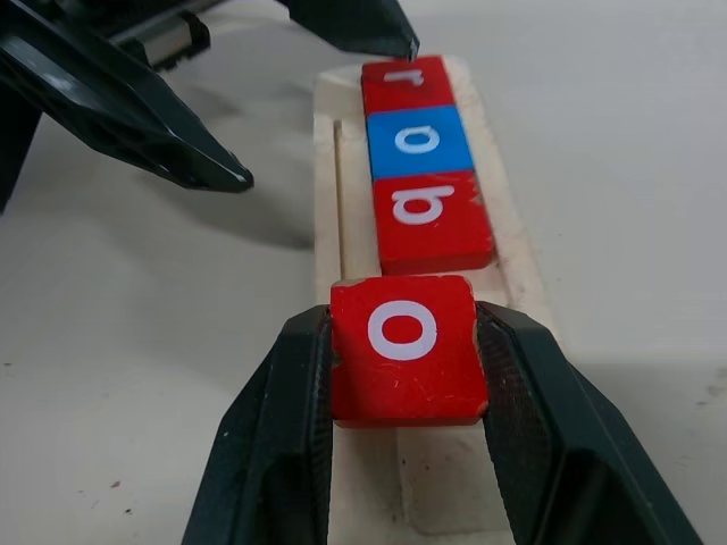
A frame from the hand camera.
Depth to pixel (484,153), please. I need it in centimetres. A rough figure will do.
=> 15 centimetres
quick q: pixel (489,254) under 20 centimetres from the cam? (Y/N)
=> Y
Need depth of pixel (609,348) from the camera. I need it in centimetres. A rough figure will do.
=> 11 centimetres
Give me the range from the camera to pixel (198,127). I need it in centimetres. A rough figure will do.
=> 10 centimetres
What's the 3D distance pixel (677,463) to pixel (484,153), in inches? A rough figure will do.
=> 4 inches
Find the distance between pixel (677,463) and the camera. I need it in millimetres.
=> 97 millimetres
